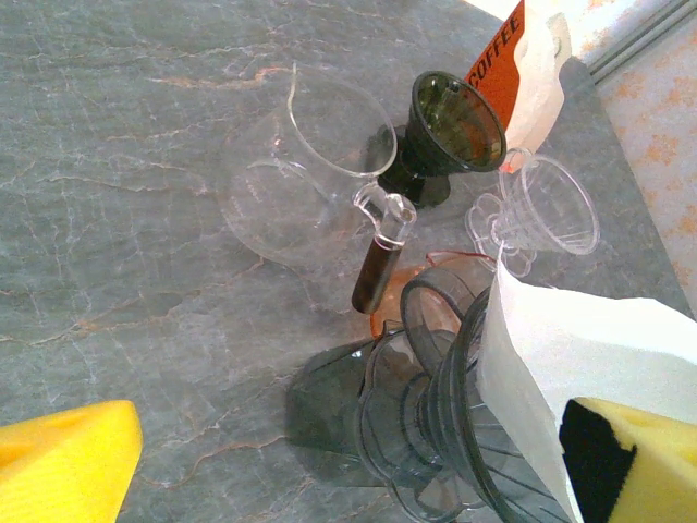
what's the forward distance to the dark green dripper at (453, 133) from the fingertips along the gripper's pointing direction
The along-axis distance from the fingertips to the dark green dripper at (453, 133) works out to 36.6 centimeters.

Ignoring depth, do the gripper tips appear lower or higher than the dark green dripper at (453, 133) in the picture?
The gripper tips are lower in the picture.

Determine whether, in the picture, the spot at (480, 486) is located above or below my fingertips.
The spot at (480, 486) appears below the fingertips in the picture.

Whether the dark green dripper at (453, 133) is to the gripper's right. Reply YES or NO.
YES

